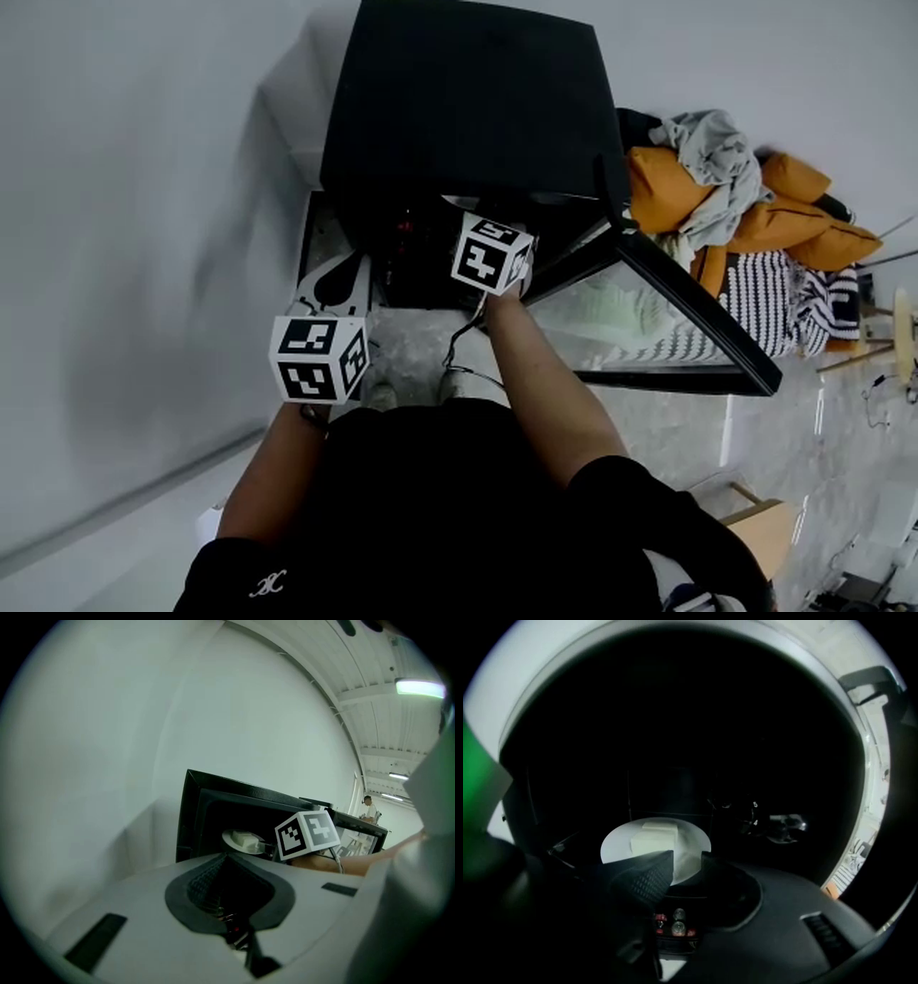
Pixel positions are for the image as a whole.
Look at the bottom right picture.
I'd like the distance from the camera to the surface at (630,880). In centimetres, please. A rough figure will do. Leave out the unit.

4

